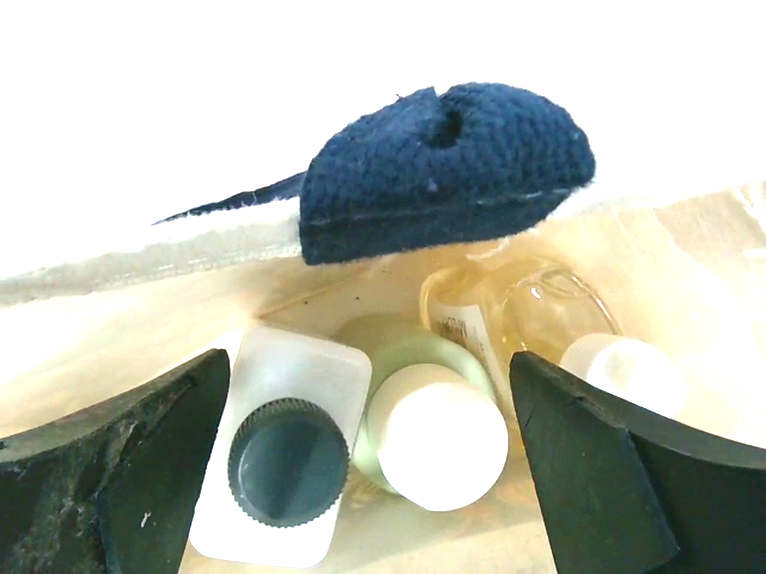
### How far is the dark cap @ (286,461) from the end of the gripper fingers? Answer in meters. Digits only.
0.042

